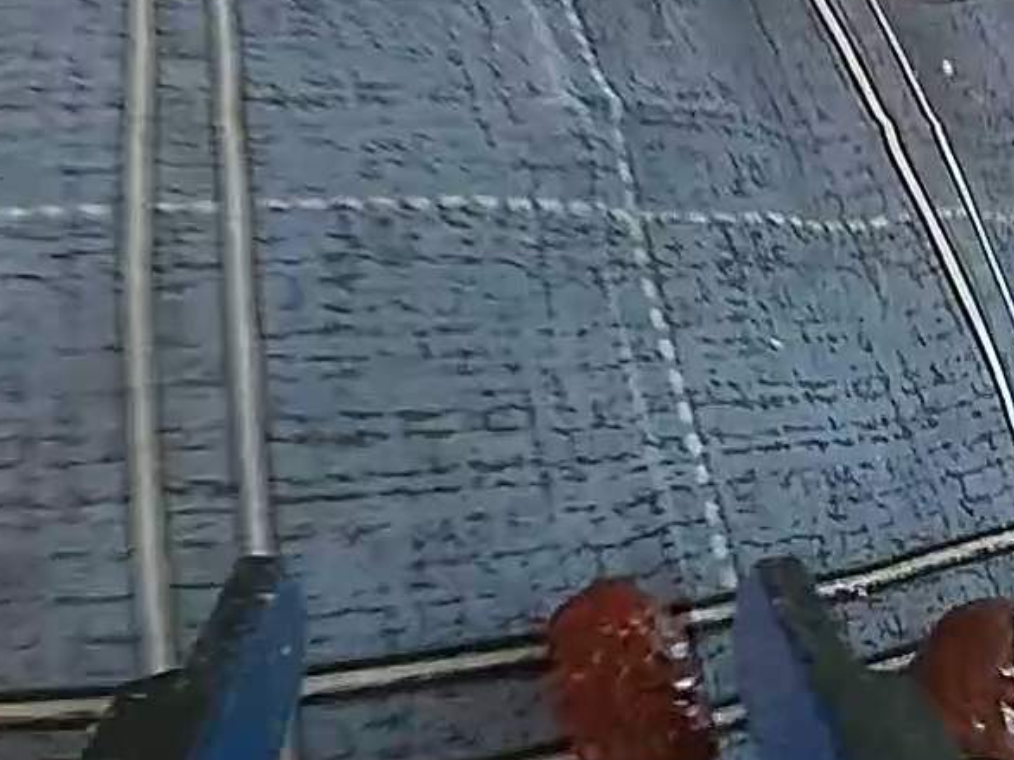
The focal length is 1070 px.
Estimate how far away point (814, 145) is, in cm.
21.0
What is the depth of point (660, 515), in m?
0.16
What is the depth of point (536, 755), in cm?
13.4
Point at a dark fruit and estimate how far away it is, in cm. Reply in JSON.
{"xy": [629, 700], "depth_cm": 12.6}
